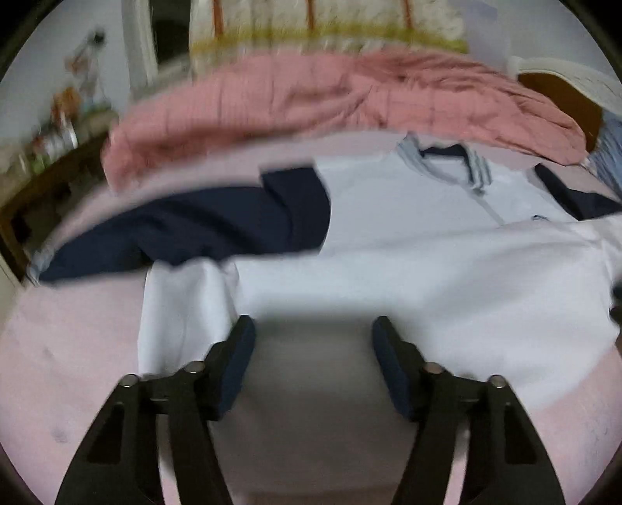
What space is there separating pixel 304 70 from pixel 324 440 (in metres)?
0.65

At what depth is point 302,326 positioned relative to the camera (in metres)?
0.14

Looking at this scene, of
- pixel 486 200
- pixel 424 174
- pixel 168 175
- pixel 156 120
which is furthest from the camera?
pixel 168 175

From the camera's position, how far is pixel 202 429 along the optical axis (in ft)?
0.15

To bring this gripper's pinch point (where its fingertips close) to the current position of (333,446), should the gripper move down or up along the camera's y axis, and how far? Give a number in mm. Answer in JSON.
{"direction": "down", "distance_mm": 56}

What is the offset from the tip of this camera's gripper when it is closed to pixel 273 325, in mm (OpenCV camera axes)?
(-21, 4, 5)

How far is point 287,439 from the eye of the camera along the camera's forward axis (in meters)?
0.09

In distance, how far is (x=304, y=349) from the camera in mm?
126

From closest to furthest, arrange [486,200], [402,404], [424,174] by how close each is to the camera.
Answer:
[402,404] < [486,200] < [424,174]

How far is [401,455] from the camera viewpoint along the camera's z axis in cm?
8.1

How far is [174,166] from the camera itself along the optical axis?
0.47m

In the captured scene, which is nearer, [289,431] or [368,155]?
[289,431]

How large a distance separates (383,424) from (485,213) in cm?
25.7

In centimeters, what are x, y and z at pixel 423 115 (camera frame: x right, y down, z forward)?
(27.4, -34.7, 44.9)

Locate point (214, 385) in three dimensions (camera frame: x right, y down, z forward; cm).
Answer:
(-3.2, 4.2, 6.7)

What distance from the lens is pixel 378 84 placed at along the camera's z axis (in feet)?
1.66

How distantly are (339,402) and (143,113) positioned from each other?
0.62 metres

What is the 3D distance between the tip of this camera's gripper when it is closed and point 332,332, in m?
0.01

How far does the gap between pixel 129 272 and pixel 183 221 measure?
88 mm

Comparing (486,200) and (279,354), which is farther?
(486,200)

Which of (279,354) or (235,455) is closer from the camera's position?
(235,455)

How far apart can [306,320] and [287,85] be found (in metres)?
0.51

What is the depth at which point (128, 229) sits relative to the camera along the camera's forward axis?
0.26m

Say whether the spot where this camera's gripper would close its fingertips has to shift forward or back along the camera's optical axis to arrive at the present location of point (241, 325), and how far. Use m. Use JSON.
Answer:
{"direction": "back", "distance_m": 0.021}

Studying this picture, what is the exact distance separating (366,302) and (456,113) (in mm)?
577

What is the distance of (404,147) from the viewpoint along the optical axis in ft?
1.06

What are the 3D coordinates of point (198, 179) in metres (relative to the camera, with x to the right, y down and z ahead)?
(-0.201, -0.146, 0.383)
